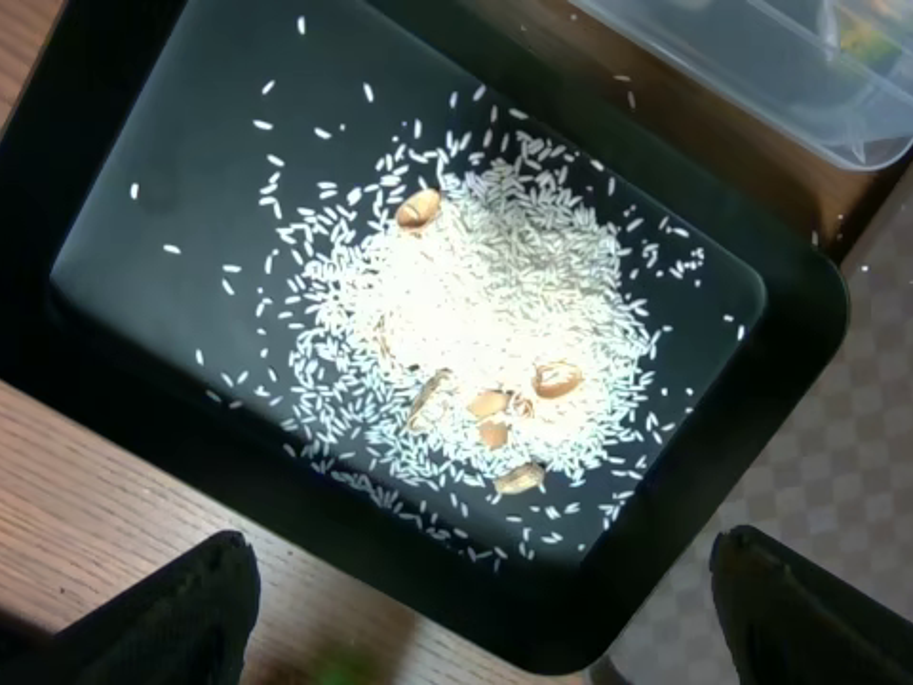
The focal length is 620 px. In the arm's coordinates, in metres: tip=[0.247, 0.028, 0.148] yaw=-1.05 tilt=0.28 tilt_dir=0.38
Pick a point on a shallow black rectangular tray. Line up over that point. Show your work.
Shallow black rectangular tray: at (63, 333)
Spot straight below the gripper: (462, 361)
Gap right in the image ≈ -0.158 m
Gap up in the image ≈ 0.010 m
Image right, in the arm's axes = (cos(yaw), sin(yaw)) = (cos(-1.05), sin(-1.05)) = (0.498, -0.867)
Image up, in the arm's axes = (-sin(yaw), cos(yaw)) = (0.867, 0.498)
Move = gap right * image right + gap up * image up = -0.158 * (0.498, -0.867) + 0.010 * (0.867, 0.498) = (-0.070, 0.142) m
Goal = tip + move = (0.247, 0.028) + (-0.070, 0.142) = (0.177, 0.170) m
Distance to move = sqrt((-0.070)^2 + 0.142^2) = 0.158 m
Lined up before moving (within 0.02 m)? 0.158 >= 0.02, so no
